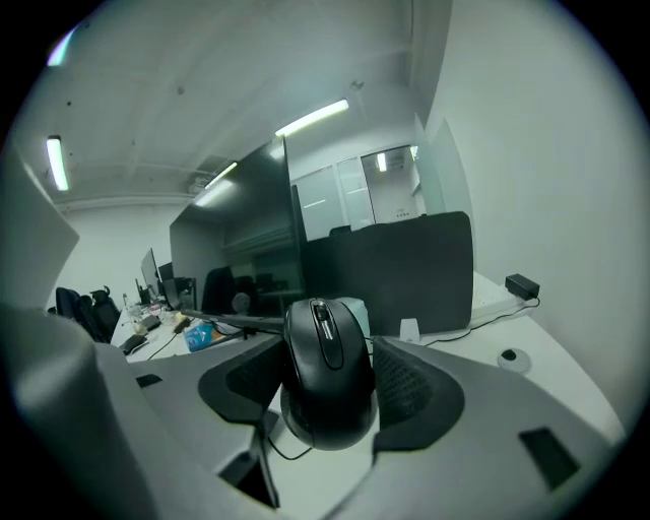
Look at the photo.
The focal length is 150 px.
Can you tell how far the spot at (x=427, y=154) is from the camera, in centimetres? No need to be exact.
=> 237 cm
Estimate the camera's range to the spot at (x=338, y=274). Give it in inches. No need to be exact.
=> 14 in
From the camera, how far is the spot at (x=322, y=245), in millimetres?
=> 347 mm
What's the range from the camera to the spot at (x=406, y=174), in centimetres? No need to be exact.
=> 313 cm
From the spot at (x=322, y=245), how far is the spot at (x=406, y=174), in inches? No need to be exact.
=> 154 in
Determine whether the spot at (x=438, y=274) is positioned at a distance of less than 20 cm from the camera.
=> No
